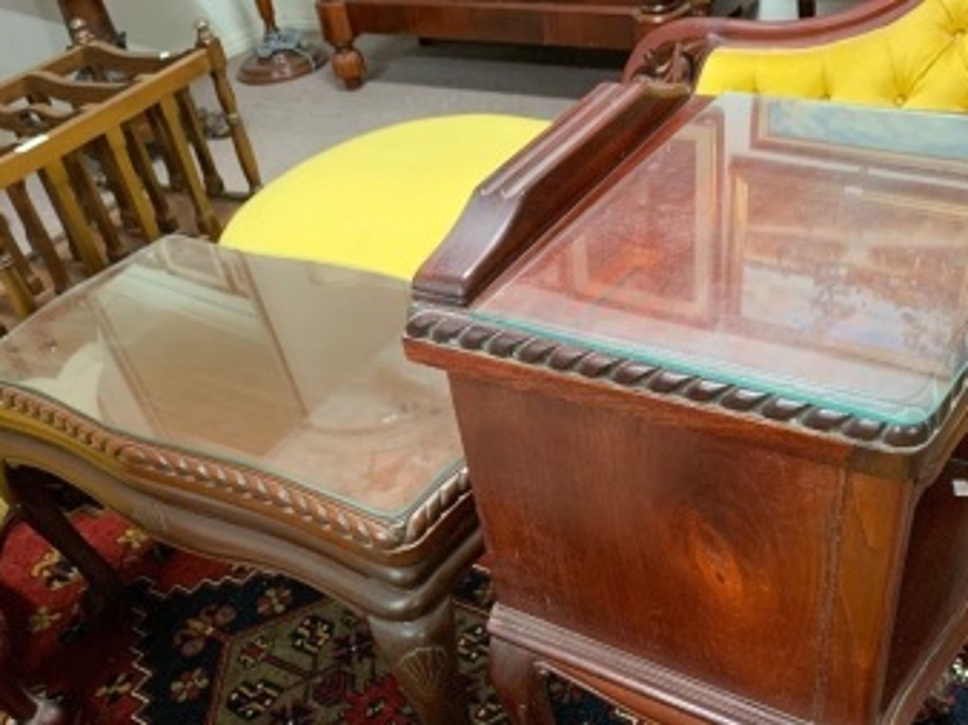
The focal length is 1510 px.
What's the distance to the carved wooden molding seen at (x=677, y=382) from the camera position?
95.9 centimeters.
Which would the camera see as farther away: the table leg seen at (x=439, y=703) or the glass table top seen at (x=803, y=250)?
The table leg.
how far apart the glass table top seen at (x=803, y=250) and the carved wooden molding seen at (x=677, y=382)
14.5 centimeters.
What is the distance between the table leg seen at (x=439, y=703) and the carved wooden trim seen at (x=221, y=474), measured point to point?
28.8 centimeters.
